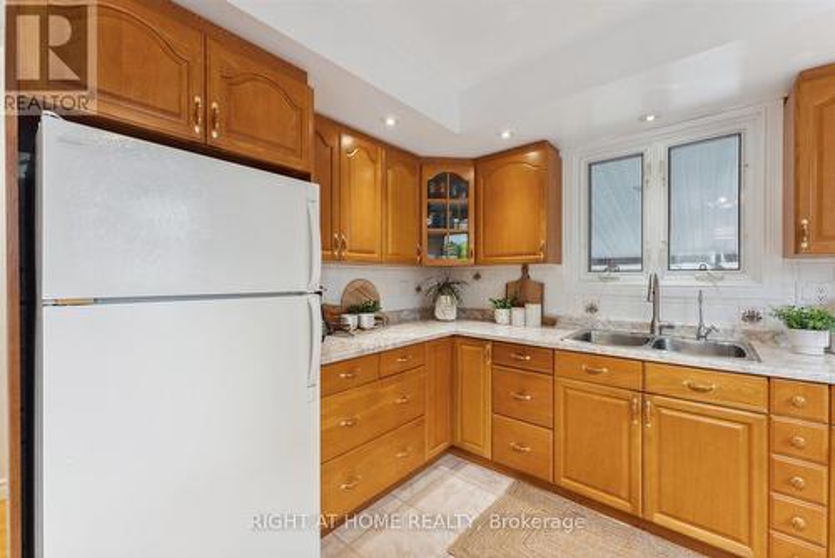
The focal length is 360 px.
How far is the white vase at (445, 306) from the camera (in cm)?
300.2
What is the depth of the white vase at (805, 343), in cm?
161.5
